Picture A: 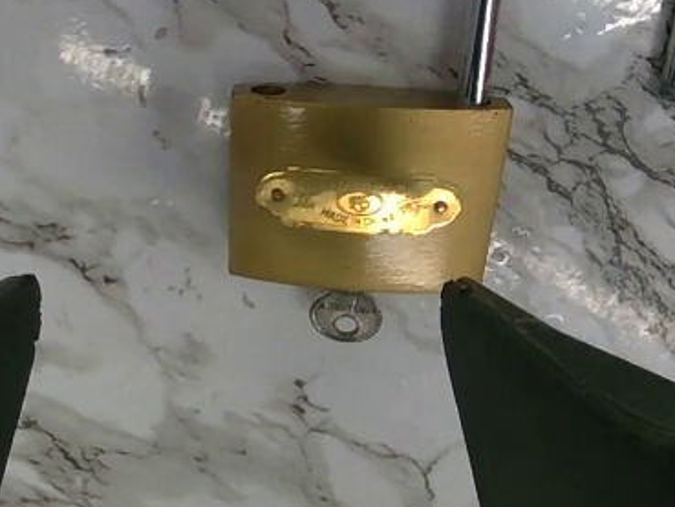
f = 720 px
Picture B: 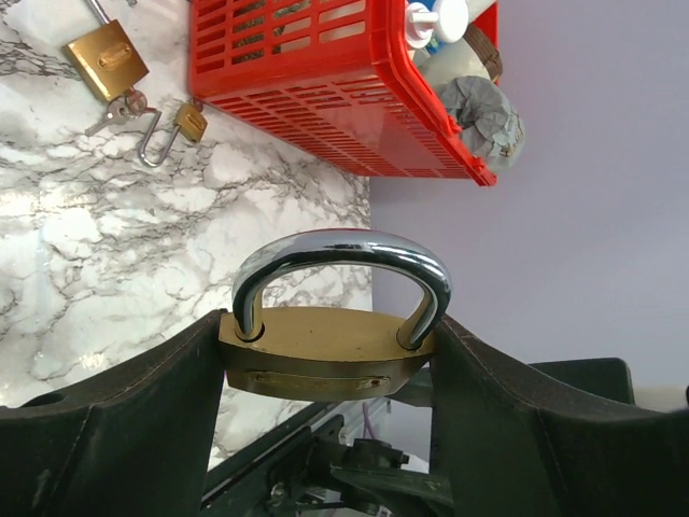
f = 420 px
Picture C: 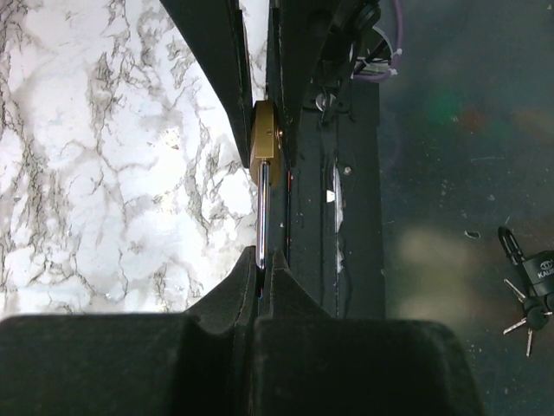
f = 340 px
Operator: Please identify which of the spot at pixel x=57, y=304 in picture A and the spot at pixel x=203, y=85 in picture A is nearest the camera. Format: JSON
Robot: {"answer": "spot at pixel x=203, y=85 in picture A"}
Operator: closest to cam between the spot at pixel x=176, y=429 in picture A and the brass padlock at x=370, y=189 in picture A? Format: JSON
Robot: {"answer": "brass padlock at x=370, y=189 in picture A"}
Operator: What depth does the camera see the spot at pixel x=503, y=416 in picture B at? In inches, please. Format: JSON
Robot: {"answer_in": 2.8}
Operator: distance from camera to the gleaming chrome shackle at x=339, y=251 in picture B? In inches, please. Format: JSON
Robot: {"answer_in": 3.4}
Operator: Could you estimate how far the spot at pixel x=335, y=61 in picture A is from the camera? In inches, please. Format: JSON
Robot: {"answer_in": 6.9}
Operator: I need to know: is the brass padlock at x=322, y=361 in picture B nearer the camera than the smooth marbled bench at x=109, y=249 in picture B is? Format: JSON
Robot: {"answer": true}
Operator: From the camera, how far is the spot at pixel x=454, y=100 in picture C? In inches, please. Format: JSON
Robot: {"answer_in": 19.9}
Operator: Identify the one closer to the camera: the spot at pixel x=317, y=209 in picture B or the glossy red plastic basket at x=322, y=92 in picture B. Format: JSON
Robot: {"answer": "glossy red plastic basket at x=322, y=92 in picture B"}
